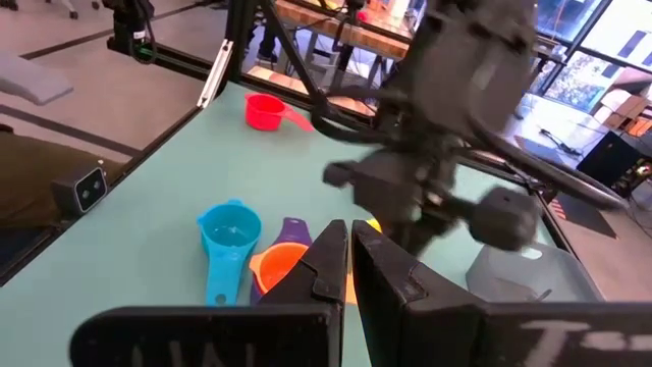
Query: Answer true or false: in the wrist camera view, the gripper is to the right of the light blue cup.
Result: true
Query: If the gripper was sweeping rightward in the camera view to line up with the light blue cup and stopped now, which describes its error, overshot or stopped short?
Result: overshot
